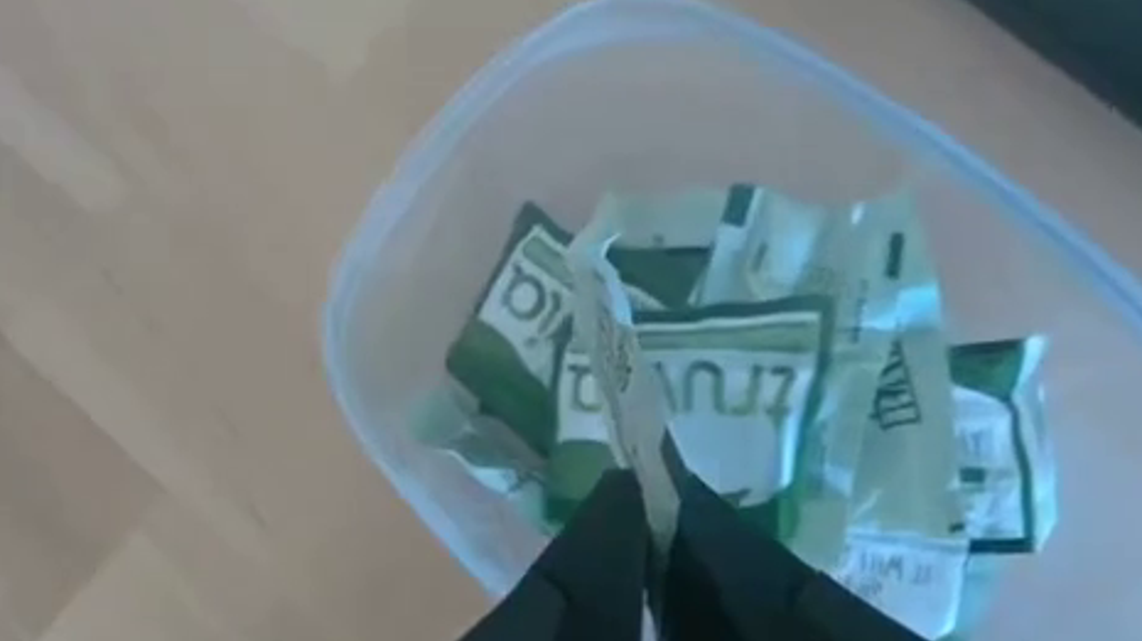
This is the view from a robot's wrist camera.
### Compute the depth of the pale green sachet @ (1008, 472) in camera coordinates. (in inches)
Approx. 5.3 in.

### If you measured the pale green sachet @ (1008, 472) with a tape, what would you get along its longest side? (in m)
Approx. 0.036 m.

